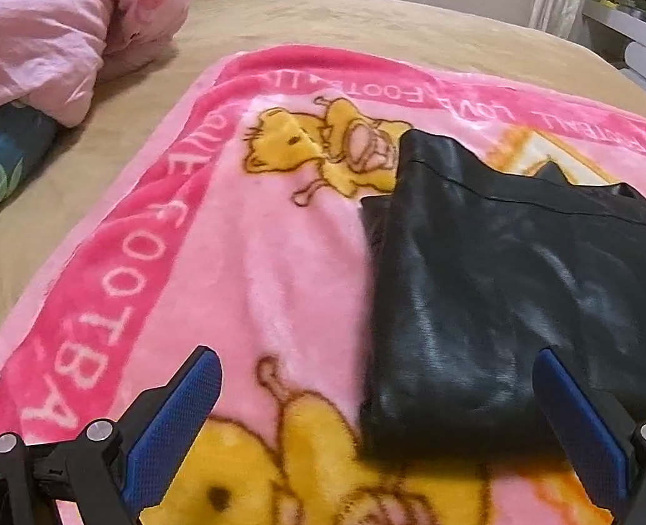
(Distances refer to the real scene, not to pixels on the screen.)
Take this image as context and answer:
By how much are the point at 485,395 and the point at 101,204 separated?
370mm

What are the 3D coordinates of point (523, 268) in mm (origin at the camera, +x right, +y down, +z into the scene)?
(129, 5, 225)

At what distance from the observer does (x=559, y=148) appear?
43.9 cm

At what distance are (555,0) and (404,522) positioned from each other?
2.933 m

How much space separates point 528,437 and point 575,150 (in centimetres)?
44.9

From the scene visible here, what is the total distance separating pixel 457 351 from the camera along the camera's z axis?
186 mm

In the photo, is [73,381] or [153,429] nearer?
[153,429]

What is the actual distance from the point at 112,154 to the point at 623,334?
1.783ft

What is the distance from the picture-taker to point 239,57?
1.833 ft

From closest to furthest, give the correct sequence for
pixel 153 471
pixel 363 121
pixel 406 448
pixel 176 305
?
pixel 153 471
pixel 406 448
pixel 176 305
pixel 363 121

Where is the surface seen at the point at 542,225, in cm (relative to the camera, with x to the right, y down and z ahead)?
(16.1, -2.7, 25.2)

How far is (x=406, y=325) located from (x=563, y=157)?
39.3 centimetres

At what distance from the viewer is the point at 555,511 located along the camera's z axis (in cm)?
15.1

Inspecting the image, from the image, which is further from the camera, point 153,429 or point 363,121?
point 363,121

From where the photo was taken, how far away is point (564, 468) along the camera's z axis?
170 millimetres

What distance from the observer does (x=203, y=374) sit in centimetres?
10.5

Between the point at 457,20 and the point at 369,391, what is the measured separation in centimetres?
133.1

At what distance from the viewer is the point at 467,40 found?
0.868 meters

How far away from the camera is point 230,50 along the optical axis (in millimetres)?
693

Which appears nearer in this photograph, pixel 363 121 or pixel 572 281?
pixel 572 281

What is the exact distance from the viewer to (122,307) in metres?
0.252

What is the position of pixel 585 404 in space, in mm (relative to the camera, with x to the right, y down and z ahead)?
(61, 35, 72)

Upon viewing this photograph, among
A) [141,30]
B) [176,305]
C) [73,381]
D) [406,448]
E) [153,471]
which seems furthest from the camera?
[141,30]
